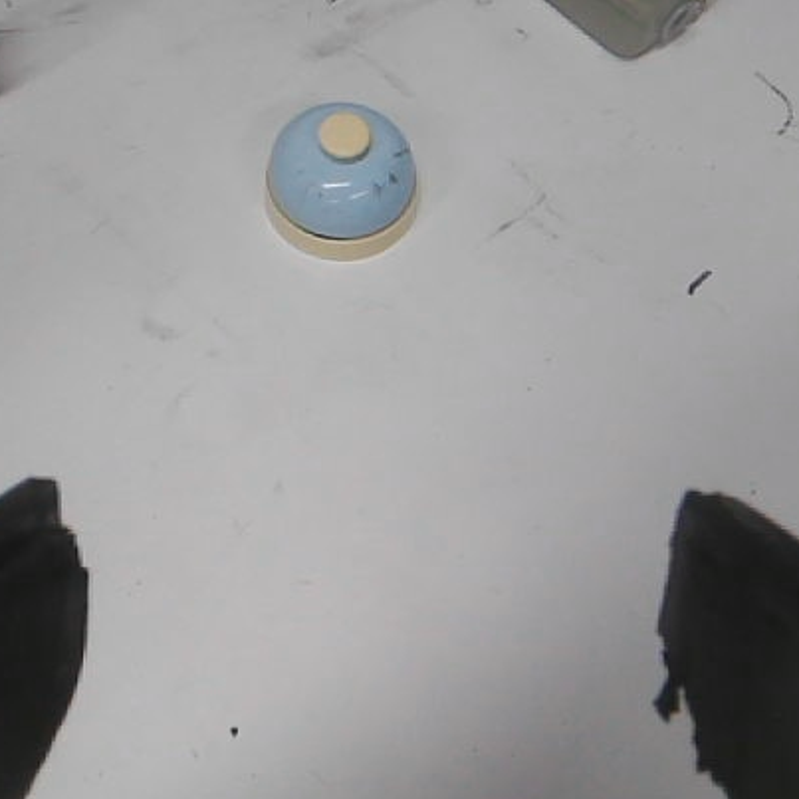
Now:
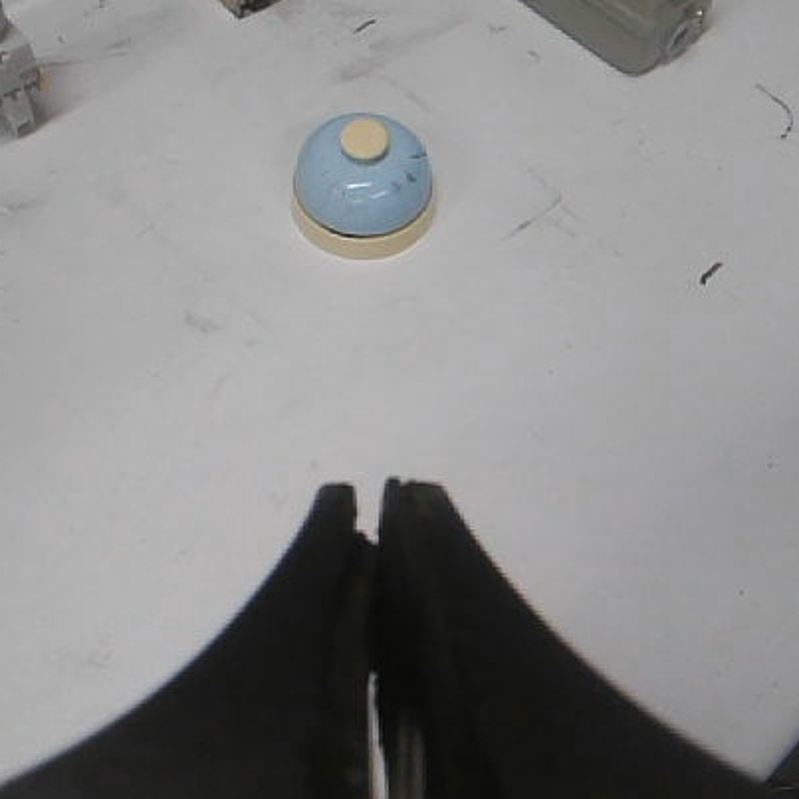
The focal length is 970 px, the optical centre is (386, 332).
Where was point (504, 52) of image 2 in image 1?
[490, 29]
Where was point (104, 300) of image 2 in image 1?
[56, 303]
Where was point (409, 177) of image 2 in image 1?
[391, 177]
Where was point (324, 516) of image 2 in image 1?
on the gripper
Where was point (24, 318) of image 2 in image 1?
out of view
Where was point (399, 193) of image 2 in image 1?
[380, 194]
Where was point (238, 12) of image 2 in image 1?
out of view
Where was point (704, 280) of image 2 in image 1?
[692, 290]
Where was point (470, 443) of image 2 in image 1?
[445, 467]
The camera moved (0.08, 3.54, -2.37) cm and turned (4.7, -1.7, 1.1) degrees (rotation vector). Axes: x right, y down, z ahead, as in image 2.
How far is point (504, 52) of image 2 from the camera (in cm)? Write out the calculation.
In image 1: (490, 29)
Lens distortion: small
Without the rotation = (490, 29) rotated by (-4.7, 1.7, -1.1) degrees = (512, 111)
Shift in y = 111 − 52 = 59 px
Pixels from centre = 111 − 332 = -221 px
Depth = (focal length × move down − pixels from centre × move ahead) / shift = (970 × 3.54 − (-221) × (-2.37)) / 59 = (3433.8 − 523.77) / 59 = 2910.03 / 59 = 49.3 cm
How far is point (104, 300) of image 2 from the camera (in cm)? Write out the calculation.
In image 1: (56, 303)
Lens distortion: small
Without the rotation = (56, 303) rotated by (-4.7, 1.7, -1.1) degrees = (88, 389)
Shift in y = 389 − 300 = 89 px
Pixels from centre = 389 − 332 = 57 px
Depth = (focal length × move down − pixels from centre × move ahead) / shift = (970 × 3.54 − 57 × (-2.37)) / 89 = (3433.8 − (-135.09)) / 89 = 3568.89 / 89 = 40.1 cm
